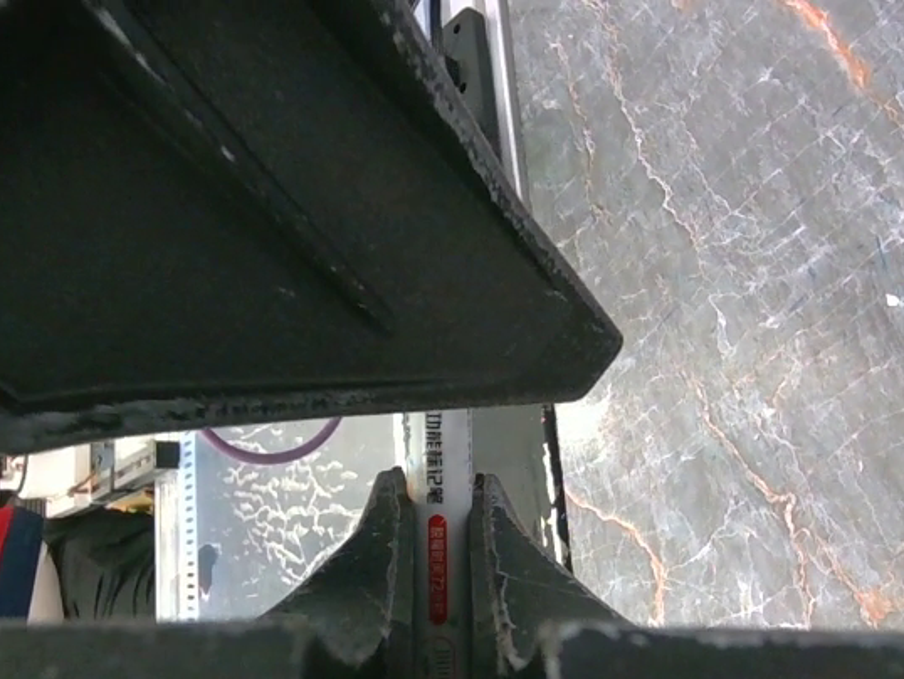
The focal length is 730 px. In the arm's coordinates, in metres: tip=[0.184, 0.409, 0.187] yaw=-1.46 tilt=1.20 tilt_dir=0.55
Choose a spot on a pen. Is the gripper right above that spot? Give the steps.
Pen: pixel (437, 441)
Spot straight below the gripper: (809, 489)
Gap right in the image ≈ 0.022 m (measured in the arm's xy plane; from this camera angle, the point appears left of the landing spot)
Gap up in the image ≈ 0.008 m
Image right, in the arm's axes = (cos(yaw), sin(yaw)) = (cos(-1.46), sin(-1.46)) = (0.111, -0.994)
Image up, in the arm's axes = (-sin(yaw), cos(yaw)) = (0.994, 0.111)
Move = gap right × image right + gap up × image up = 0.022 × (0.111, -0.994) + 0.008 × (0.994, 0.111) = (0.010, -0.021) m
New position = tip + move = (0.184, 0.409) + (0.010, -0.021) = (0.194, 0.388) m
Length of the move = √(0.010² + (-0.021)²) = 0.023 m
Lined up (within 0.02 m)? 0.023 ≥ 0.02, so no
